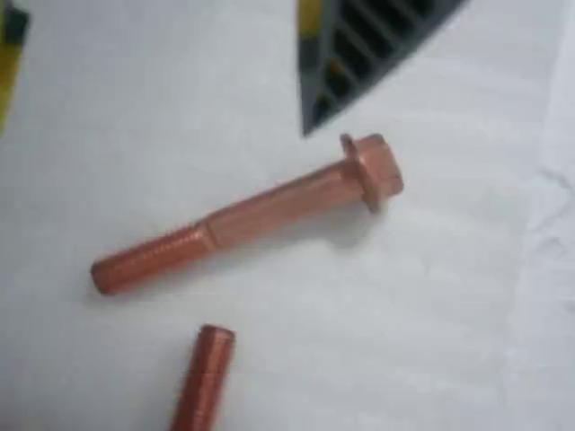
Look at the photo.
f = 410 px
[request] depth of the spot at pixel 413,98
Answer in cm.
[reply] 19.3 cm
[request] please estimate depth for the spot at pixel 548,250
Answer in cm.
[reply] 20.3 cm
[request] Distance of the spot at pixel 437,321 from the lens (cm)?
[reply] 21.1 cm
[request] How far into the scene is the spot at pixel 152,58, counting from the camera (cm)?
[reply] 19.2 cm
